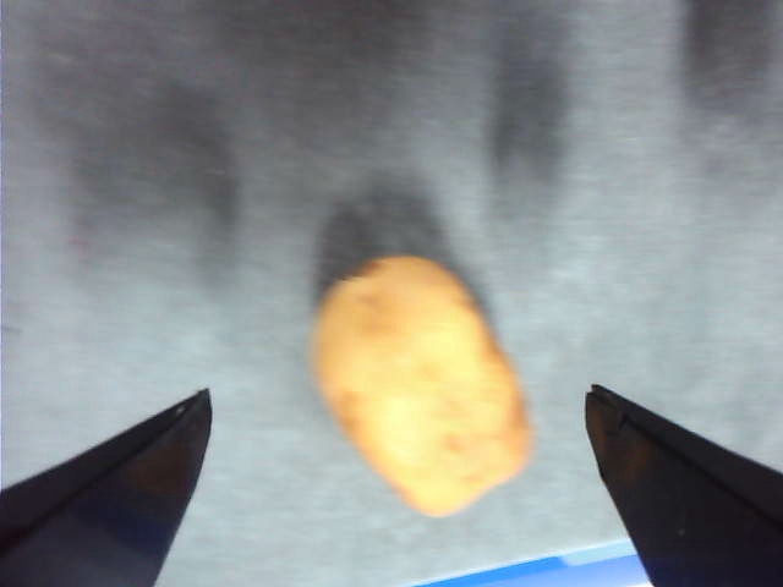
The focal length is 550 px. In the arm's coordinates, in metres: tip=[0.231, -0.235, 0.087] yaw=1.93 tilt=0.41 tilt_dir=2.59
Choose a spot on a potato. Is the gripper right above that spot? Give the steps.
Potato: at (417, 382)
Where the gripper would land: (367, 376)
Error right in the picture ≈ 0.015 m
Error up in the picture ≈ -0.002 m
Picture right, in the arm's axes = (cos(yaw), sin(yaw)) = (cos(1.93), sin(1.93)) = (-0.352, 0.936)
Picture up, in the arm's axes = (-sin(yaw), cos(yaw)) = (-0.936, -0.352)
Move = error right × picture right + error up × picture up = 0.015 × (-0.352, 0.936) + (-0.002) × (-0.936, -0.352) = (-0.003, 0.015) m
Goal = tip + move = (0.231, -0.235) + (-0.003, 0.015) = (0.228, -0.220) m
Length of the move = √((-0.003)² + 0.015²) = 0.015 m
Lined up (within 0.02 m)? 0.015 < 0.02, so yes
